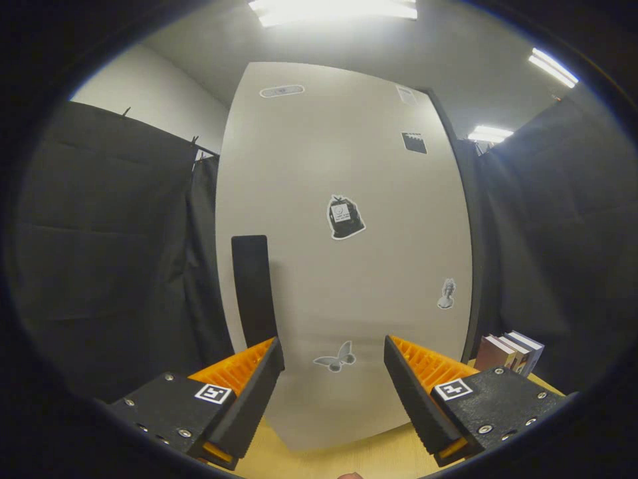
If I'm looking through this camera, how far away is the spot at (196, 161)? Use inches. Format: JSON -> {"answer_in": 47.5}
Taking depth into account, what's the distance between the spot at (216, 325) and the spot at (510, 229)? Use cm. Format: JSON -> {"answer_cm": 153.7}
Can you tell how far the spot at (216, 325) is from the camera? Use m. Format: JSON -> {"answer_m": 0.866}
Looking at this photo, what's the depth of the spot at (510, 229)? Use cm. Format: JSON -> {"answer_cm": 77.5}
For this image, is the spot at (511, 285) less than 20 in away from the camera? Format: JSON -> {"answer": false}
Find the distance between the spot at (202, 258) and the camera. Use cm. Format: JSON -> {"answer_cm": 96.3}
